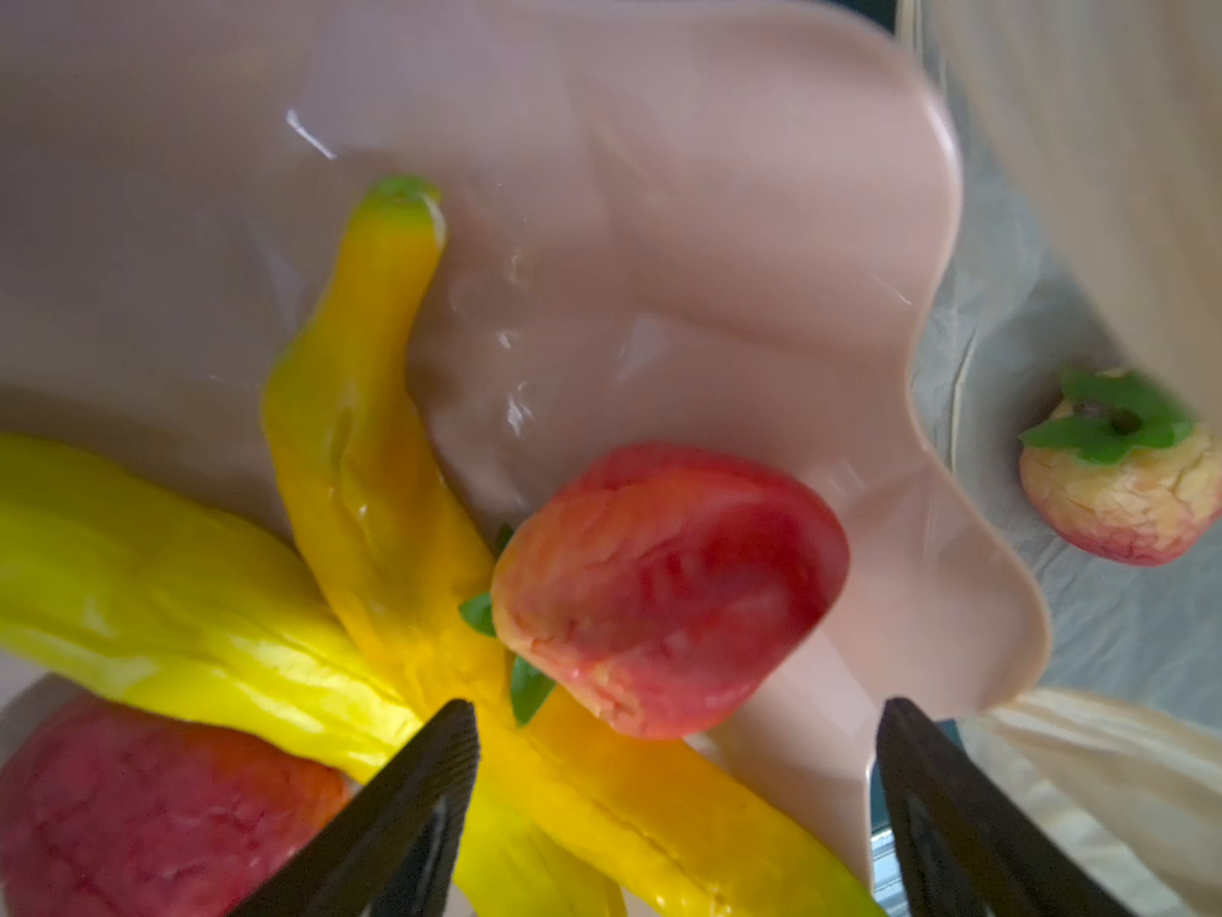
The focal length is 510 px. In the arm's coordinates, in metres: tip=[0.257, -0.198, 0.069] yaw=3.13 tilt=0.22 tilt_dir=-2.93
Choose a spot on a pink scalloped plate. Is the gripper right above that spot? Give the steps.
Pink scalloped plate: at (666, 199)
Spot straight below the gripper: (671, 738)
Error right in the picture ≈ 0.002 m
Error up in the picture ≈ 0.085 m
Picture right, in the arm's axes = (cos(yaw), sin(yaw)) = (cos(3.13), sin(3.13)) = (-1.000, 0.012)
Picture up, in the arm's axes = (-sin(yaw), cos(yaw)) = (-0.012, -1.000)
Move = error right × picture right + error up × picture up = 0.002 × (-1.000, 0.012) + 0.085 × (-0.012, -1.000) = (-0.003, -0.085) m
Goal = tip + move = (0.257, -0.198) + (-0.003, -0.085) = (0.254, -0.283) m
Length of the move = √((-0.003)² + (-0.085)²) = 0.085 m
Lined up (within 0.02 m)? 0.085 ≥ 0.02, so no
